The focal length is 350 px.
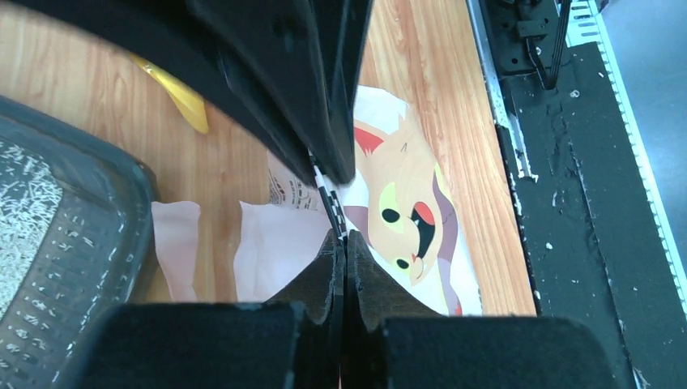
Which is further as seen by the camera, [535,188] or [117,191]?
[535,188]

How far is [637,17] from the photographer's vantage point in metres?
0.352

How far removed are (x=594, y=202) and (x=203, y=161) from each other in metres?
0.360

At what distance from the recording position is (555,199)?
31.5 centimetres

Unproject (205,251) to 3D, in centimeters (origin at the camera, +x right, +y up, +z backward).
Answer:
(-12.9, -4.8, -31.2)

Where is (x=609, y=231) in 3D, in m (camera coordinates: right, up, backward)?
(0.229, -0.029, -0.306)

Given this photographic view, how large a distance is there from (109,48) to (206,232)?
0.225 m

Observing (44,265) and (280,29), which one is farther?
(44,265)

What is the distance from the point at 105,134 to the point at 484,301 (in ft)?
1.266

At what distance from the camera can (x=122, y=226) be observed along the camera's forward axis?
241 millimetres

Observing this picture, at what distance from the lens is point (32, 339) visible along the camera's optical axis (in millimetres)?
230

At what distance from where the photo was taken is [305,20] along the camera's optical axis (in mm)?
70

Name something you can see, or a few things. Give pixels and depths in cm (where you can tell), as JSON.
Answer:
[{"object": "box", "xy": [73, 243], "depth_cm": 24.1}, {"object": "bag", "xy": [405, 203]}]

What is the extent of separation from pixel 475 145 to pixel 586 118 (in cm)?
10.9

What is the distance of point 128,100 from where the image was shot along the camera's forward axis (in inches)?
13.57

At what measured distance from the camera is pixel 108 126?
1.113ft

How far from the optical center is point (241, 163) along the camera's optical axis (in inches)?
12.97

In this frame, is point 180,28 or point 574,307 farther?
point 574,307
